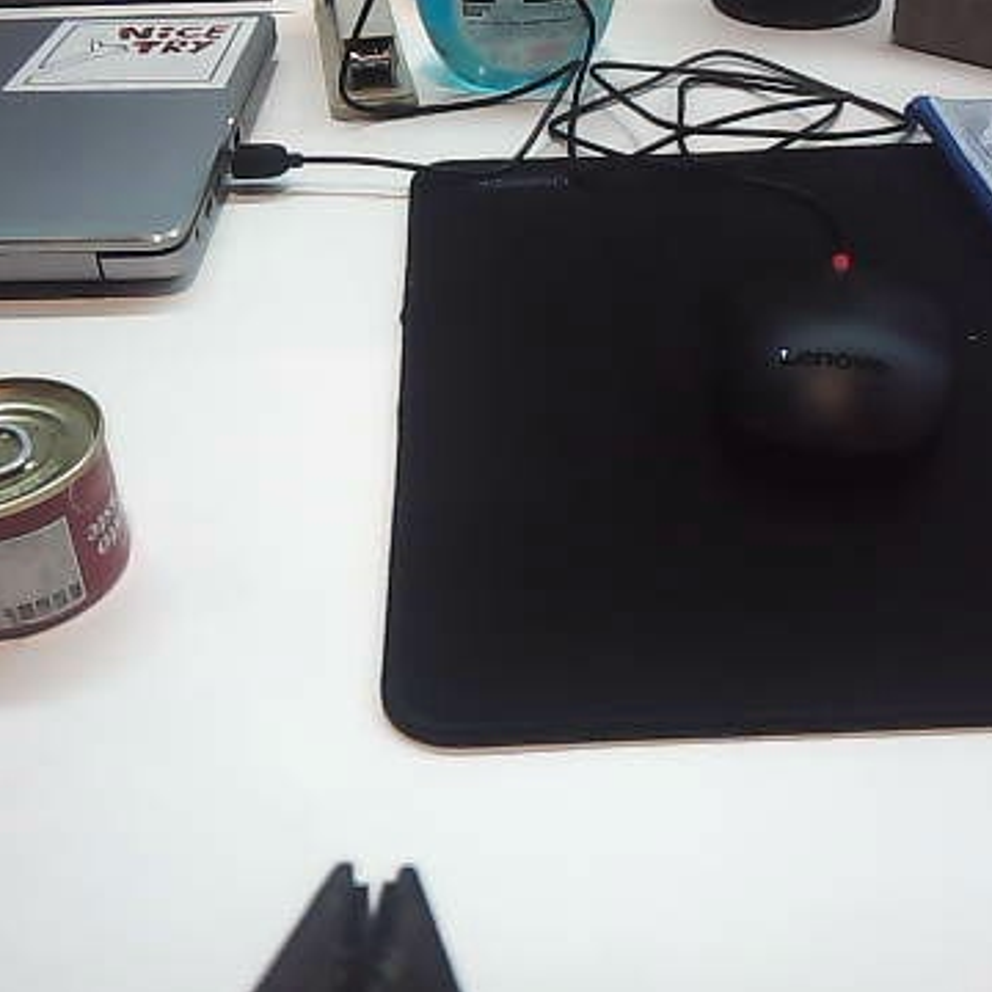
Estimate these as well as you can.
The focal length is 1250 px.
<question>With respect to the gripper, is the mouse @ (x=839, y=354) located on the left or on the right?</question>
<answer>right</answer>
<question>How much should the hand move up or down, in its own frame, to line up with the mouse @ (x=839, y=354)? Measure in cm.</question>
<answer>down: 7.0cm</answer>
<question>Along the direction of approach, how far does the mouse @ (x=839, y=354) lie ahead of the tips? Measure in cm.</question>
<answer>22.5cm</answer>
